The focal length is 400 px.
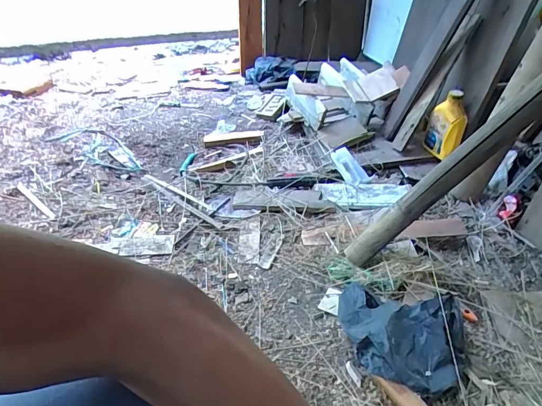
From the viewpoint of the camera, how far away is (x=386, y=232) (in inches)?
34.36

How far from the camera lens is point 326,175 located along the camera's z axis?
1.219 m

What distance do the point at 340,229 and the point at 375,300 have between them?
0.759 feet

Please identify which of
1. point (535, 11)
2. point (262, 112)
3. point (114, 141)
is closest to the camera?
point (535, 11)

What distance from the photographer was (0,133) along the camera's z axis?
4.559 feet

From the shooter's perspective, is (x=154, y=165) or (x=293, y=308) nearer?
(x=293, y=308)

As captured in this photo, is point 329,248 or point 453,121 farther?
point 453,121

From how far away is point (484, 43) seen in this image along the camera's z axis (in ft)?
3.807

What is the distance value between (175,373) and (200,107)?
4.947 ft

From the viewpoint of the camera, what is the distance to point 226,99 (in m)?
1.680

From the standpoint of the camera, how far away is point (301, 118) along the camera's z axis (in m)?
1.412

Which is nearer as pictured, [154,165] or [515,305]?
[515,305]

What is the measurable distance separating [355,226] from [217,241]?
14.10 inches

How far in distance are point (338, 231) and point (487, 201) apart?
1.542 feet

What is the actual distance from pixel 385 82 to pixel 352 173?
0.397 meters

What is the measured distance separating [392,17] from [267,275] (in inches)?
56.09

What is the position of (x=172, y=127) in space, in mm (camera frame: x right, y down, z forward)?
(-362, -279, 1499)

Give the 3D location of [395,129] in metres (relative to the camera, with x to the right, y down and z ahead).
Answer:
(0.412, -0.243, 1.325)

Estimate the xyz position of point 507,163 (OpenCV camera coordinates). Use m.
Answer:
(0.685, -0.115, 1.150)

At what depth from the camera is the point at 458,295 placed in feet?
2.736

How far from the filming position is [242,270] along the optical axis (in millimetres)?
935

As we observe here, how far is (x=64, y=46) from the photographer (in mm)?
2044

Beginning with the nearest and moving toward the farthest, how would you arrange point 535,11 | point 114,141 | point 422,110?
point 535,11 → point 422,110 → point 114,141
